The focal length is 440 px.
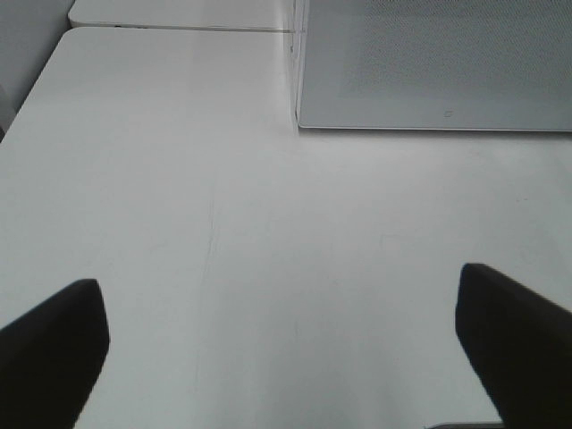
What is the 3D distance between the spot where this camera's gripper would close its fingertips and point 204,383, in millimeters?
275

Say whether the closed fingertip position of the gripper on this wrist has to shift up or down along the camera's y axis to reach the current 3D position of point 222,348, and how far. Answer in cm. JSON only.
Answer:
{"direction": "down", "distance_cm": 9.9}

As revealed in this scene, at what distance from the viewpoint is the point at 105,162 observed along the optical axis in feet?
1.726

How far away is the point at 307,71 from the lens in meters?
0.493

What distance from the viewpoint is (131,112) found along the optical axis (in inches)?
23.18

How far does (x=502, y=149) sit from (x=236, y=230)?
34.5 cm

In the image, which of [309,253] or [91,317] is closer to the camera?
[91,317]

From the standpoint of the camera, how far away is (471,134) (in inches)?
22.37

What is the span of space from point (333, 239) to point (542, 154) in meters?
0.296

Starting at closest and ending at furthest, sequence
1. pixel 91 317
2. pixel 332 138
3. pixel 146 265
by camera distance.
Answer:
pixel 91 317 < pixel 146 265 < pixel 332 138

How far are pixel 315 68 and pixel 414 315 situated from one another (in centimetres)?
27.7

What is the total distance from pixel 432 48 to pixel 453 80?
5.4 cm

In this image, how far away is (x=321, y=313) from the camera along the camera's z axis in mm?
402

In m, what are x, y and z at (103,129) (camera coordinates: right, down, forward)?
(-0.231, -0.084, 0.565)

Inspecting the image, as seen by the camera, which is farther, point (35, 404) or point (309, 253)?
point (309, 253)

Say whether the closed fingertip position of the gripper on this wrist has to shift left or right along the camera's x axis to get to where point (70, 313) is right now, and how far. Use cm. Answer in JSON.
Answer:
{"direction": "left", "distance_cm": 4.9}

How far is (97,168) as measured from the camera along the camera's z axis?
51.8 cm

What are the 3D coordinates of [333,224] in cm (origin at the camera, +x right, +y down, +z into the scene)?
(5.3, 3.2, 47.0)

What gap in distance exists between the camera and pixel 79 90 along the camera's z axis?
0.617m

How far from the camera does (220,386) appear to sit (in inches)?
14.08

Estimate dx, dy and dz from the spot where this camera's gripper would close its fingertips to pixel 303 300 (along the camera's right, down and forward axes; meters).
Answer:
(0.018, 0.067, 0.289)

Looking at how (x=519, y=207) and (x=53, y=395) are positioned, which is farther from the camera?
(x=519, y=207)

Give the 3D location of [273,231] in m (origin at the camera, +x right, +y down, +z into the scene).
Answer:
(-0.012, 0.038, 0.463)

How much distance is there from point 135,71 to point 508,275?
55.1 cm

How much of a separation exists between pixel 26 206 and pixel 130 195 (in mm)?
108

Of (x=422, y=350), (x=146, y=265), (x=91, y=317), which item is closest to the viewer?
(x=91, y=317)

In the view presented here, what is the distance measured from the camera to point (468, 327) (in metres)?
0.116
